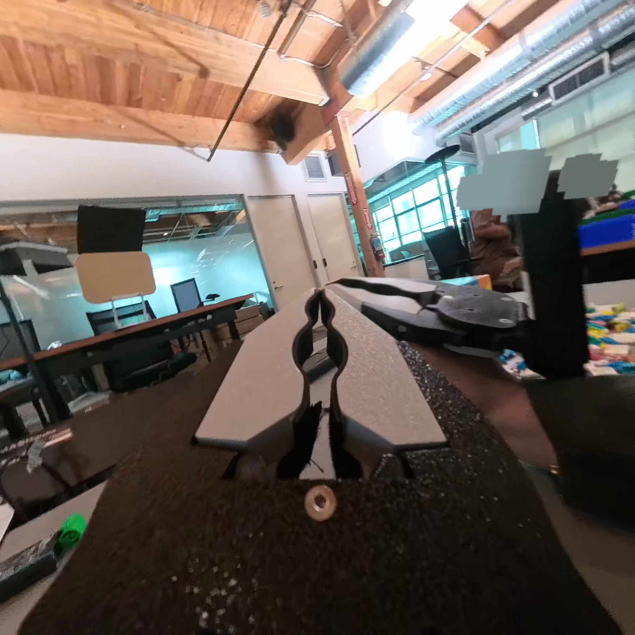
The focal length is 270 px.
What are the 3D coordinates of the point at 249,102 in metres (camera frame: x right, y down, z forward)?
(-0.932, -2.971, 3.673)

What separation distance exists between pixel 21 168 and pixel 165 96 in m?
1.714

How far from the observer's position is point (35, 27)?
1.880m

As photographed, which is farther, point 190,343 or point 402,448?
point 190,343

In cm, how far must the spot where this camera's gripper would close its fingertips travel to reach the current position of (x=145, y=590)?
12.8

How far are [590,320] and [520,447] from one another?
340 mm

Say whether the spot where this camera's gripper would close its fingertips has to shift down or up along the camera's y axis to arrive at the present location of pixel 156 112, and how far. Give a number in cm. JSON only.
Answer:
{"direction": "up", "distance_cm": 258.8}

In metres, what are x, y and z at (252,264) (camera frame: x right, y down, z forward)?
(-1.044, -0.858, 4.280)

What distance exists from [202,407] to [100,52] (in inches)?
136.69

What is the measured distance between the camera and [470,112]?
175.07 inches

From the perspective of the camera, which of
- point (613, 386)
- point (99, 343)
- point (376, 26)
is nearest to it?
point (613, 386)

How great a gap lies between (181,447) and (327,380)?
38.2 cm

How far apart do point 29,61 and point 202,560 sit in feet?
13.954

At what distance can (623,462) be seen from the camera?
4.93 inches

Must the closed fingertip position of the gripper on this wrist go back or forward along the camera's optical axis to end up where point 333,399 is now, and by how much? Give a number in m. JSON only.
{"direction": "back", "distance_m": 0.078}

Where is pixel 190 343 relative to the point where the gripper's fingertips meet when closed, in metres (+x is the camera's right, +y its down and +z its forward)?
(-1.741, 0.367, 3.505)

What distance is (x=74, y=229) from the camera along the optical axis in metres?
3.204

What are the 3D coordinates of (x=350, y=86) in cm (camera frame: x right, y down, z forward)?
(33.5, -233.0, 268.8)

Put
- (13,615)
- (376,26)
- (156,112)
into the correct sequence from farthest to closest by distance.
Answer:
(156,112) > (376,26) > (13,615)

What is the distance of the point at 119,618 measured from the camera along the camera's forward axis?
0.038 metres

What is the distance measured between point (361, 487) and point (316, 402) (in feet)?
1.074

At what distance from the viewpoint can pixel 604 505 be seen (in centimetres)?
13.6

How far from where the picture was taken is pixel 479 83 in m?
3.730

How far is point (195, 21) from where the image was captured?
2.484 metres

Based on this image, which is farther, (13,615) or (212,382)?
(13,615)

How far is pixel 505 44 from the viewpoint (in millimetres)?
3392

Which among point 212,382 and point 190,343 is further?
point 190,343
